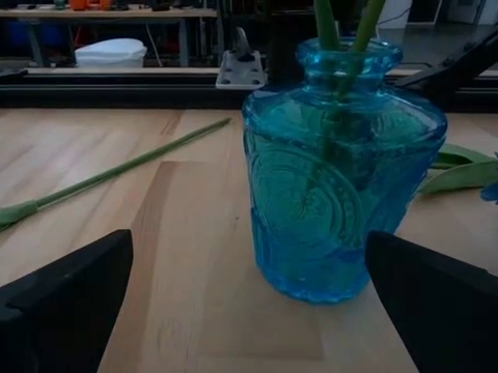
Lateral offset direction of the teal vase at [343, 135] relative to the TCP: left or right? right
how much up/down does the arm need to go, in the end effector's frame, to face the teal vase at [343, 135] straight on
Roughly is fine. up: 36 mm
